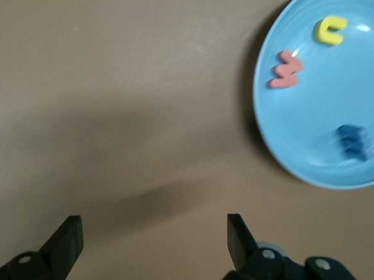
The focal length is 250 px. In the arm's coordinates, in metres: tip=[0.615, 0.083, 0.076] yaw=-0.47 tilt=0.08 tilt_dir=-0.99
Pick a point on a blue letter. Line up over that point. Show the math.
Blue letter: pixel (352, 141)
Going straight down, the gripper lands at: (154, 176)
Offset right in the picture: about 0.198 m
Offset up in the picture: about 0.030 m
Picture right, in the arm's axes = (cos(yaw), sin(yaw)) = (cos(-0.47), sin(-0.47)) = (0.892, -0.453)
Picture up, in the arm's axes = (-sin(yaw), cos(yaw)) = (0.453, 0.892)
Move = offset right * picture right + offset up * picture up = 0.198 * (0.892, -0.453) + 0.030 * (0.453, 0.892) = (0.190, -0.063) m
New position = tip + move = (0.615, 0.083) + (0.190, -0.063) = (0.805, 0.020) m
Length of the move = sqrt(0.190^2 + (-0.063)^2) = 0.200 m
Already lined up (within 0.02 m)? 0.200 >= 0.02, so no
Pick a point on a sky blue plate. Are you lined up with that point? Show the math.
Sky blue plate: pixel (322, 134)
Going straight down, the gripper lands at: (154, 176)
Offset right in the picture: about 0.170 m
Offset up in the picture: about 0.038 m
Picture right, in the arm's axes = (cos(yaw), sin(yaw)) = (cos(-0.47), sin(-0.47)) = (0.892, -0.453)
Picture up, in the arm's axes = (-sin(yaw), cos(yaw)) = (0.453, 0.892)
Move = offset right * picture right + offset up * picture up = 0.170 * (0.892, -0.453) + 0.038 * (0.453, 0.892) = (0.169, -0.043) m
New position = tip + move = (0.615, 0.083) + (0.169, -0.043) = (0.784, 0.040) m
Length of the move = sqrt(0.169^2 + (-0.043)^2) = 0.174 m
Lined up (within 0.02 m)? 0.174 >= 0.02, so no
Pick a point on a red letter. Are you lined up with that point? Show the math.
Red letter: pixel (285, 69)
Going straight down, the gripper lands at: (154, 176)
Offset right in the picture: about 0.124 m
Offset up in the picture: about 0.101 m
Picture right, in the arm's axes = (cos(yaw), sin(yaw)) = (cos(-0.47), sin(-0.47)) = (0.892, -0.453)
Picture up, in the arm's axes = (-sin(yaw), cos(yaw)) = (0.453, 0.892)
Move = offset right * picture right + offset up * picture up = 0.124 * (0.892, -0.453) + 0.101 * (0.453, 0.892) = (0.156, 0.034) m
New position = tip + move = (0.615, 0.083) + (0.156, 0.034) = (0.771, 0.117) m
Length of the move = sqrt(0.156^2 + 0.034^2) = 0.160 m
Lined up (within 0.02 m)? 0.160 >= 0.02, so no
